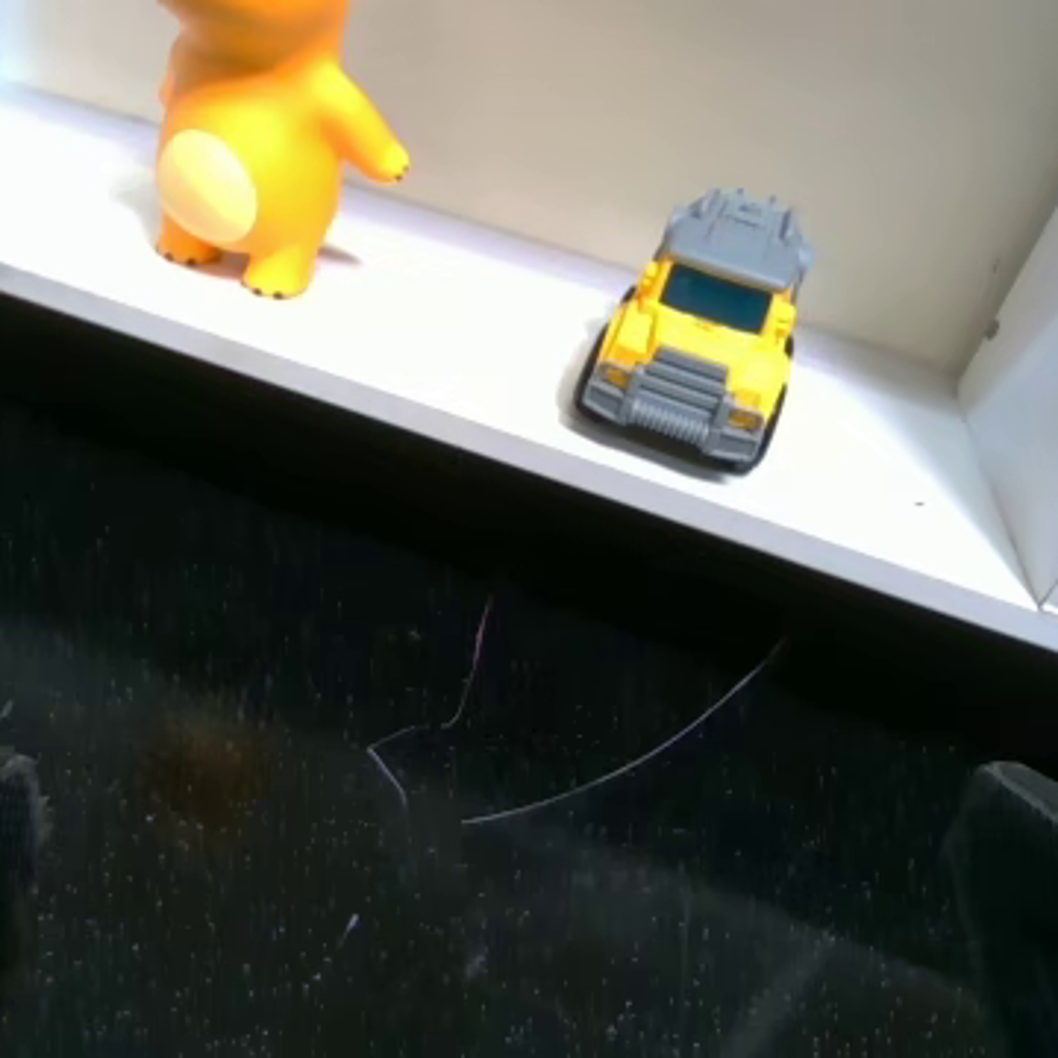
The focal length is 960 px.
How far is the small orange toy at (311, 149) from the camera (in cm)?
32.7
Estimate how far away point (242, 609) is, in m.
0.349
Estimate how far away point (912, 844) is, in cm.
32.2
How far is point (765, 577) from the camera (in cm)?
44.2
